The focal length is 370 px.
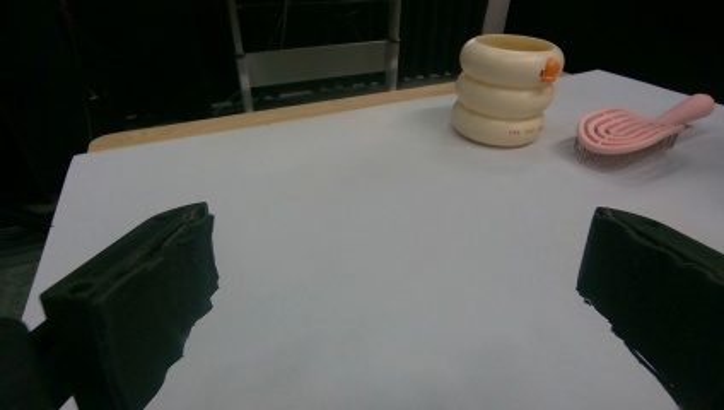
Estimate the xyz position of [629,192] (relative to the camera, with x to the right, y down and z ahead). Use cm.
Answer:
(24.4, -1.3, 33.7)

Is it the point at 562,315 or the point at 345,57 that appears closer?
the point at 562,315

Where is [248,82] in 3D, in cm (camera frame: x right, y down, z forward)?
(-50.6, -54.9, 165.0)

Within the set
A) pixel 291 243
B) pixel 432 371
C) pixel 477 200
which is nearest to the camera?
pixel 432 371

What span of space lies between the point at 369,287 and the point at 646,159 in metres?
0.345

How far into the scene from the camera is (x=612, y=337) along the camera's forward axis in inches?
8.31

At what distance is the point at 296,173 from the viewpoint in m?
0.352

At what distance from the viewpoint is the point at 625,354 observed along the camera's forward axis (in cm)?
20.2

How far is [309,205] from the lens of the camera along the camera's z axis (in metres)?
0.312

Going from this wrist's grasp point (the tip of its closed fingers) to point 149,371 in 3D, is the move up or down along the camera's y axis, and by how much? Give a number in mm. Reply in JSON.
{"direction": "down", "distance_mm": 22}

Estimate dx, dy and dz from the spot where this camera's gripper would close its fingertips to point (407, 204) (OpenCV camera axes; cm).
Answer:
(2.9, -0.9, 20.2)

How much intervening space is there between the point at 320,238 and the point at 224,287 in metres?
0.076

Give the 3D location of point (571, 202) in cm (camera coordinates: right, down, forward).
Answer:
(18.2, -0.3, 32.1)

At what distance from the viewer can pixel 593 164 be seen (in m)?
0.377

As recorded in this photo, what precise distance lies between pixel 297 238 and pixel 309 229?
0.012 metres

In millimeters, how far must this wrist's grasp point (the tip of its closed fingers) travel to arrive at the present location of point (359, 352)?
114

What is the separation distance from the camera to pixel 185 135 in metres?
0.450

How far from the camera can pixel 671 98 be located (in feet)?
1.782

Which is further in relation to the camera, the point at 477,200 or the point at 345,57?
the point at 345,57

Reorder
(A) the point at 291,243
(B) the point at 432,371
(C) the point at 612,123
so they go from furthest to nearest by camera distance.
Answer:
1. (C) the point at 612,123
2. (A) the point at 291,243
3. (B) the point at 432,371

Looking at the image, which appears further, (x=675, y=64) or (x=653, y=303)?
(x=675, y=64)

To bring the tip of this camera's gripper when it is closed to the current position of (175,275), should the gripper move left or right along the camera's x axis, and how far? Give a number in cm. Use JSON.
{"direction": "left", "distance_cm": 4.5}

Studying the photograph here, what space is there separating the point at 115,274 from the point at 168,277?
10mm

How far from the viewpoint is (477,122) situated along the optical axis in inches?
15.61

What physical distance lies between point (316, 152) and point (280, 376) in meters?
0.244

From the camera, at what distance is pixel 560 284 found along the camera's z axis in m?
0.244

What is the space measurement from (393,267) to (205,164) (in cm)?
22.2
